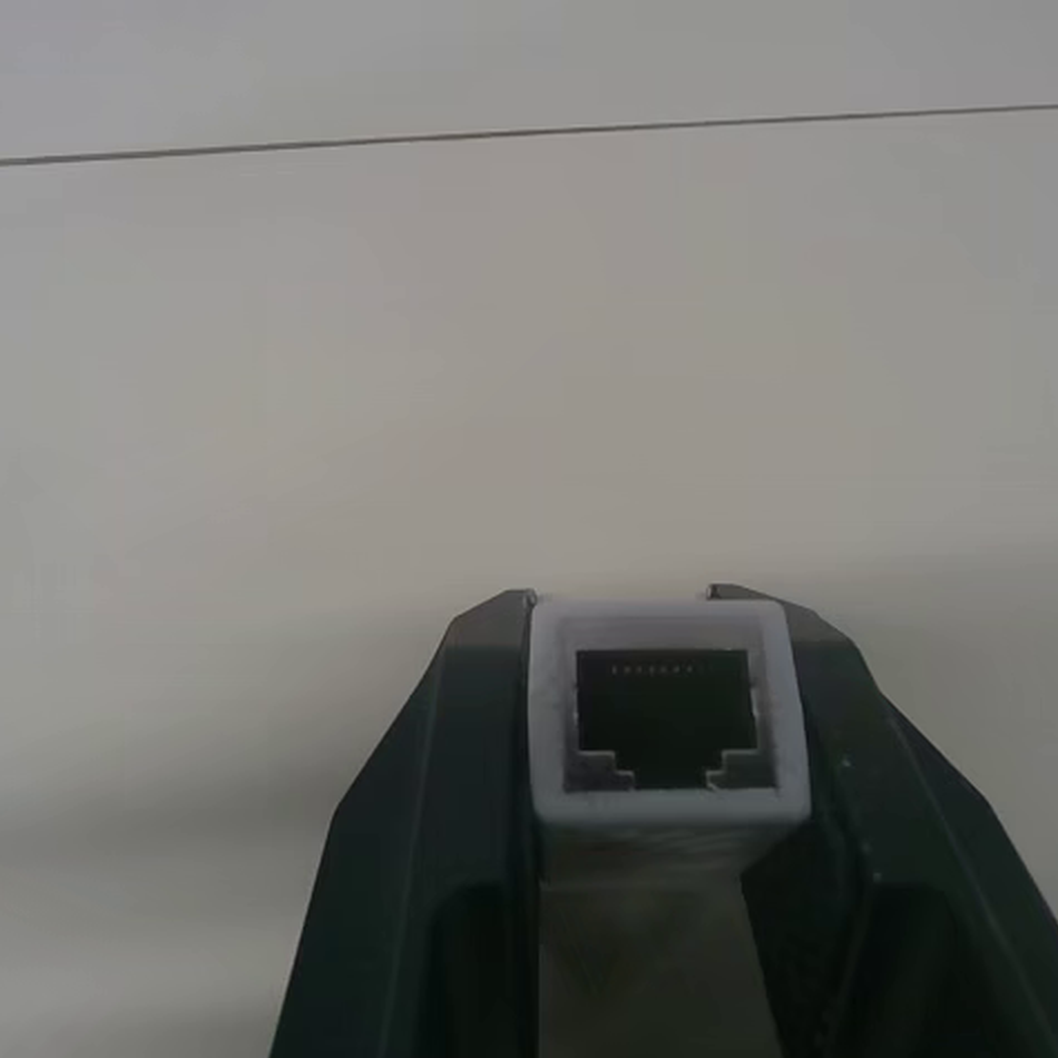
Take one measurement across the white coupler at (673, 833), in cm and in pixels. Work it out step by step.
Actual size ≈ 1.9 cm
Opposite edges: (542, 833), (785, 833)
Apparent size = 785 − 542 = 243 px
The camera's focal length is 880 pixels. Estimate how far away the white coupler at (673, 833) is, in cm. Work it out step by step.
Depth = focal length × actual size ÷ apparent size = 880 × 1.9 ÷ 243 = 6.9 cm
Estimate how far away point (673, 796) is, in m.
0.066
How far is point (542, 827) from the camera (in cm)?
6.7
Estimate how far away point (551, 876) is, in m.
0.079
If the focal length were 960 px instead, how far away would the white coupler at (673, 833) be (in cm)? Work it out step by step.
Depth = focal length × actual size ÷ apparent size = 960 × 1.9 ÷ 243 = 7.5 cm
